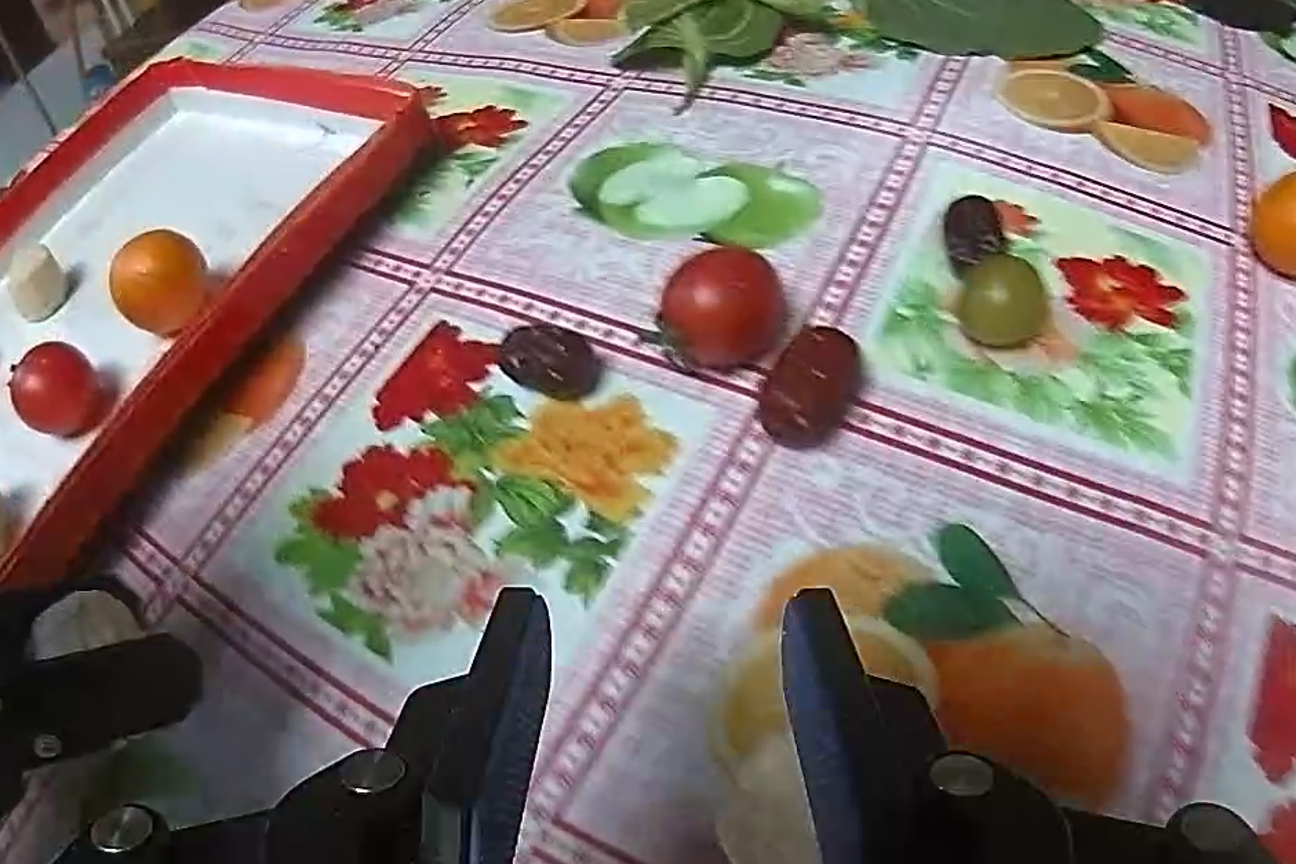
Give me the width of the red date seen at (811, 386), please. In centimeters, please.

2cm

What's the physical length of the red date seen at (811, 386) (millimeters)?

31mm

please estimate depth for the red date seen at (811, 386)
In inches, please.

8in

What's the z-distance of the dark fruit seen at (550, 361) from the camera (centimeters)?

22cm

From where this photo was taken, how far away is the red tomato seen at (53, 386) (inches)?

9in

